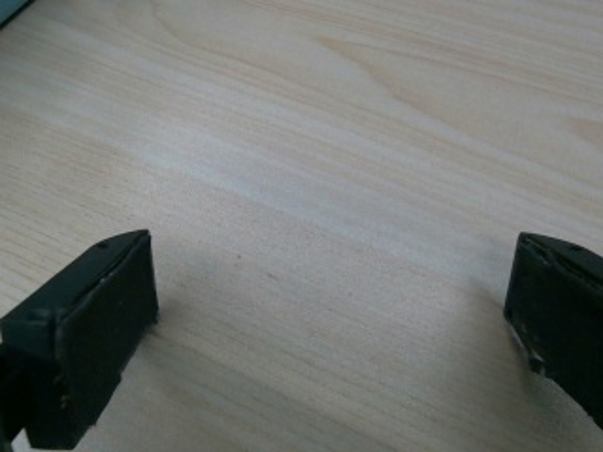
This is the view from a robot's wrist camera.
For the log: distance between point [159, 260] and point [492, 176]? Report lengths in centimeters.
12.5 cm
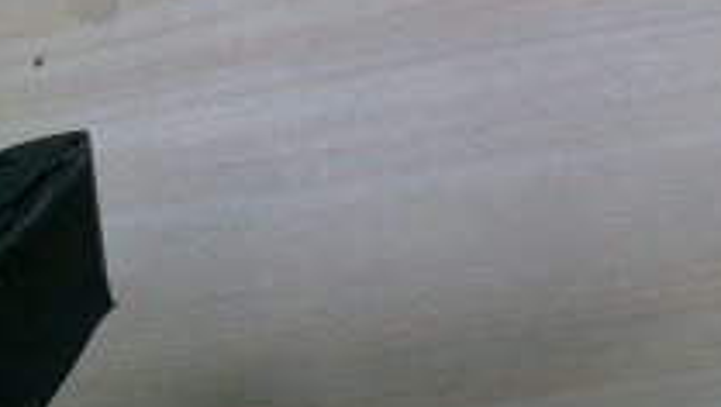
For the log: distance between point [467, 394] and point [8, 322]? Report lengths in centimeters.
7.3 cm
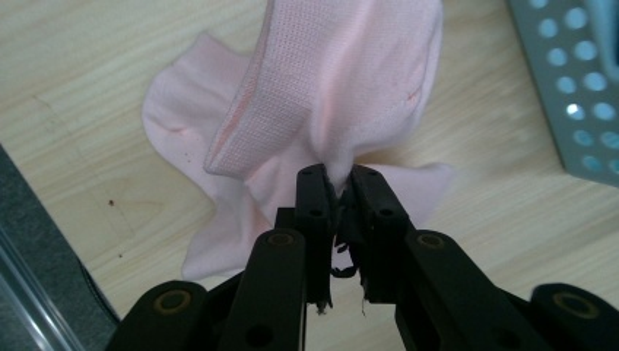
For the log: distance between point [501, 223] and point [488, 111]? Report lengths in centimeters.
7.0 cm
